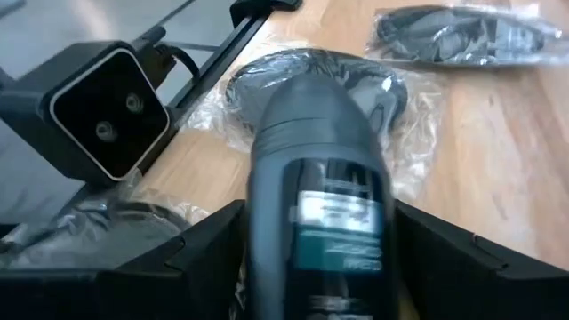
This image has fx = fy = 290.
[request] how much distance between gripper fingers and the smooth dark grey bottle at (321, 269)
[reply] around 3.8 cm
